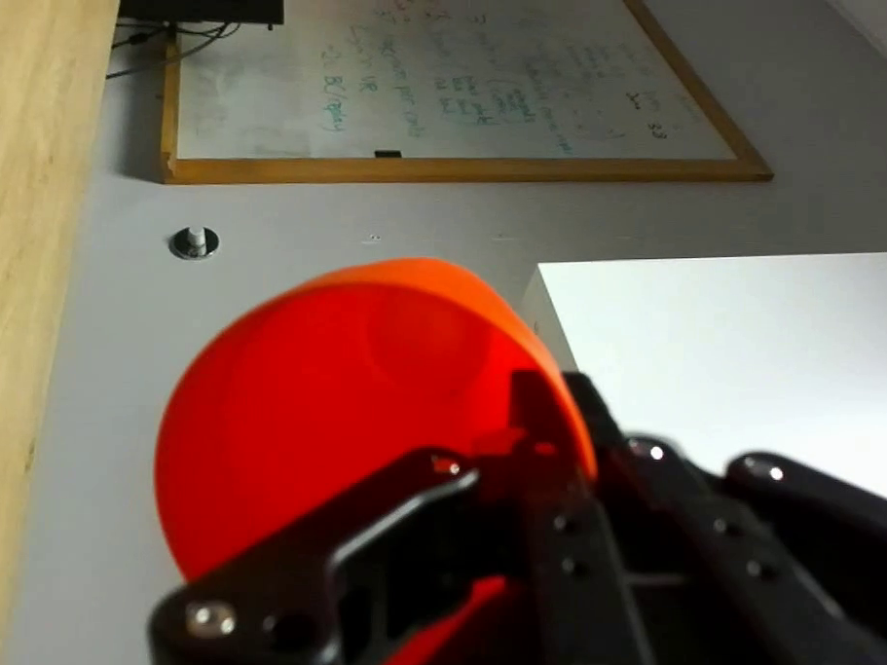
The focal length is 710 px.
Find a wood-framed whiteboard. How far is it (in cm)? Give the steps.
Location: (391, 91)
Opposite edges: (163, 92), (707, 89)
Apparent span = √((707 - 163)² + (92 - 89)²) = 544 px
Physical span ≈ 102.1 cm
Depth = focal length × physical span / apparent span = 710 × 102.1 / 544 = 133.3 cm
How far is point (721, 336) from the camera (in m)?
0.733
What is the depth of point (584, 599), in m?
0.083
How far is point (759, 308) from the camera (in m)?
0.763
